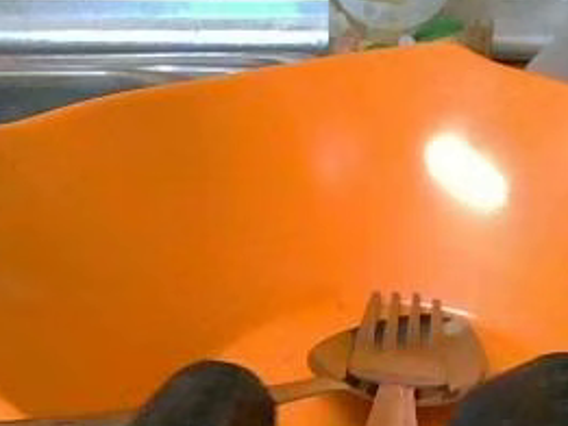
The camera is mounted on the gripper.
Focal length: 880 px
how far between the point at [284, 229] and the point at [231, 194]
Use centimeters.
1.8 centimeters.
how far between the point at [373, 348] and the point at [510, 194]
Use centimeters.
6.2 centimeters.
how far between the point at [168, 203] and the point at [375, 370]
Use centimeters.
7.0 centimeters.
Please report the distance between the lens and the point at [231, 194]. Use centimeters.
24.3 centimeters.
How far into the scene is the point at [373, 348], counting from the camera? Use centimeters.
21.8 centimeters.
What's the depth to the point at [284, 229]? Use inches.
9.7 inches.
